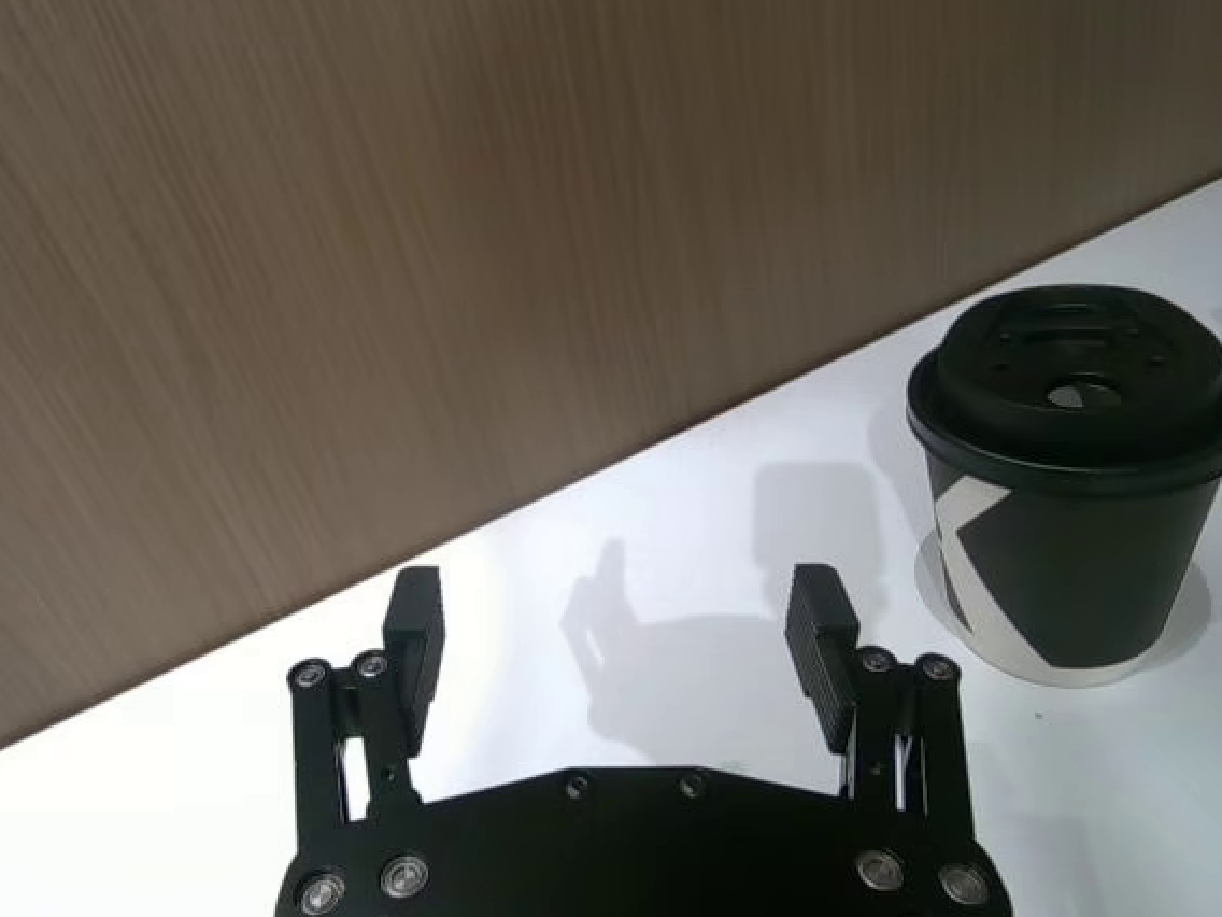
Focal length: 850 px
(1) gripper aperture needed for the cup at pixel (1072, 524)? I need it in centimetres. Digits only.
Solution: 8.9
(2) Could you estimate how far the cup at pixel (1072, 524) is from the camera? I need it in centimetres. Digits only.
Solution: 22.5
